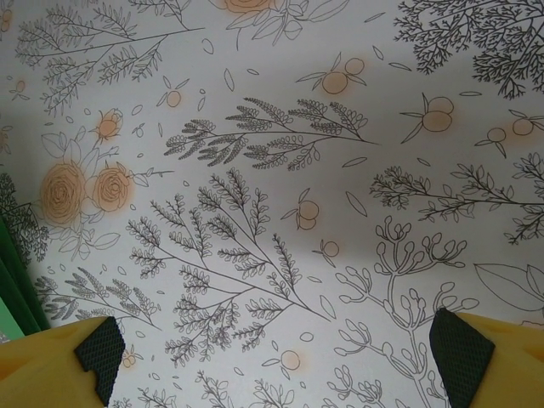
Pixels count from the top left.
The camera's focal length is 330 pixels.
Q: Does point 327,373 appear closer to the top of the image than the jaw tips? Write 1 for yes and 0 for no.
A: 0
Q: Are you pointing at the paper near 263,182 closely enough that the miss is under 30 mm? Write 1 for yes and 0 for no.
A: 1
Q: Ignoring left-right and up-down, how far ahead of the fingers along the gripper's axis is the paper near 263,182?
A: 8.2 cm
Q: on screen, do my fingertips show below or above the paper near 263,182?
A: below
